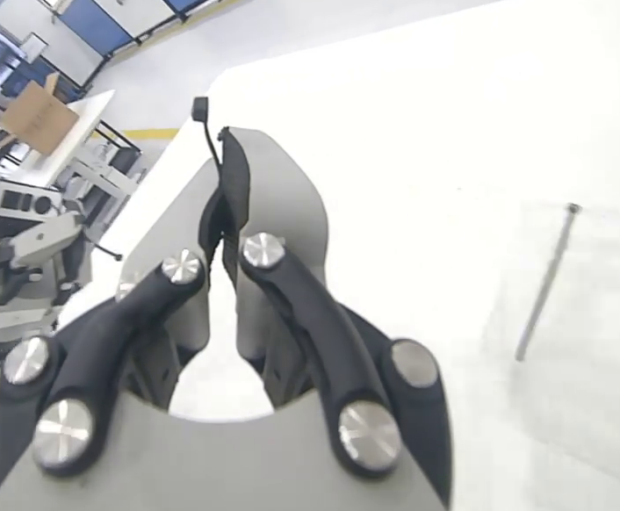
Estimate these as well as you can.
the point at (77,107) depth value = 66.7 inches
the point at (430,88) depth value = 15.6 inches
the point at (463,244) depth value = 12.6 inches
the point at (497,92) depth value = 13.9 inches
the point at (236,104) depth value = 24.6 inches
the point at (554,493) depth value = 9.8 inches
